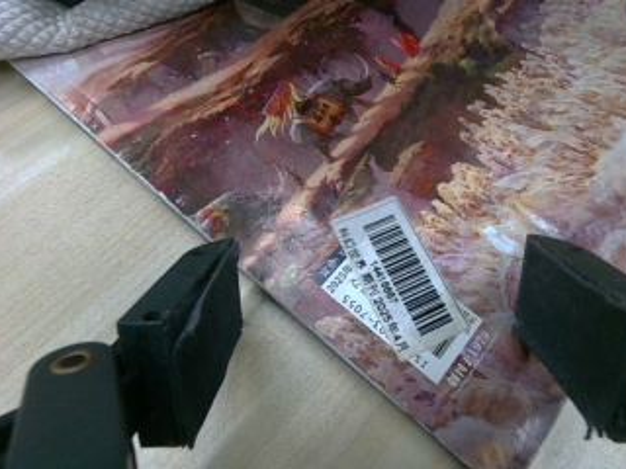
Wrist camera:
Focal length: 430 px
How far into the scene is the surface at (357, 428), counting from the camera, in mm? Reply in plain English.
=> It's about 97 mm away.
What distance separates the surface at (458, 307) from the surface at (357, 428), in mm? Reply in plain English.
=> The distance is about 39 mm.
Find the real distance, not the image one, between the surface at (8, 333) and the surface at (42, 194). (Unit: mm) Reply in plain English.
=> Approximately 40 mm.
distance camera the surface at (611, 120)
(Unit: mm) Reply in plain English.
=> Roughly 122 mm from the viewpoint.
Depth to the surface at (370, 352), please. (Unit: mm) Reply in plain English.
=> Close to 103 mm.
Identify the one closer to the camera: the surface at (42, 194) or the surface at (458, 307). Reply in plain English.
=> The surface at (458, 307) is closest.
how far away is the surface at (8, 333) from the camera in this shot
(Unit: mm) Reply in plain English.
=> About 111 mm.
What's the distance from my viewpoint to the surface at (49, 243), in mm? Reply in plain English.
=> That's 121 mm.
